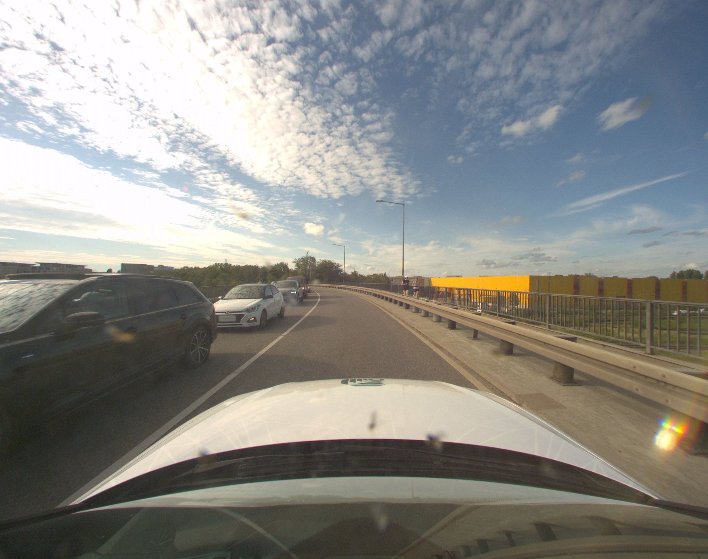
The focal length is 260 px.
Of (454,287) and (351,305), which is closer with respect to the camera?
(454,287)

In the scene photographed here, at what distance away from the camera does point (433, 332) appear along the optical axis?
7.23 metres

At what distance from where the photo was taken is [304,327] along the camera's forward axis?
8.78 m

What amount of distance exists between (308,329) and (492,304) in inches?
280

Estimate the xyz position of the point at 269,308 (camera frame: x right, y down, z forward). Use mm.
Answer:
(-3176, 1079, 9361)

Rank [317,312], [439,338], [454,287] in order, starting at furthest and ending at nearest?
[454,287], [317,312], [439,338]

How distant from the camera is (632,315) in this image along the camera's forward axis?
5.23m

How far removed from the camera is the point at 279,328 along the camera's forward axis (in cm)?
860

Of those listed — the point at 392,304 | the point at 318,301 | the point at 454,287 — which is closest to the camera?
the point at 454,287

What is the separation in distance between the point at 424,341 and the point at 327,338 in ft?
8.19

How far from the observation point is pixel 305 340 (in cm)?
694

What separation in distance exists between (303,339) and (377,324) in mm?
3042

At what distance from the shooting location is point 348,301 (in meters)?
19.2

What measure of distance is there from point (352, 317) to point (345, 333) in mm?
3262

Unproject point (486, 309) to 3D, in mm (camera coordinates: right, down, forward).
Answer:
(5196, 1250, 10768)

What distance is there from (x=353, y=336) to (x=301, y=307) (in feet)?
29.8

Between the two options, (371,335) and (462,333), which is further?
(371,335)

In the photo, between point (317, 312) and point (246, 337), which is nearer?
point (246, 337)

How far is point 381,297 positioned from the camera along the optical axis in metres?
20.9

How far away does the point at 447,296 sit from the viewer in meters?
14.6

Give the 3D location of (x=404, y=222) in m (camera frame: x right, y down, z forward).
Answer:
(4.27, -5.15, 24.76)

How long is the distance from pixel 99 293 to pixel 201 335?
1775 mm

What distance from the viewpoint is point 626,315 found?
205 inches
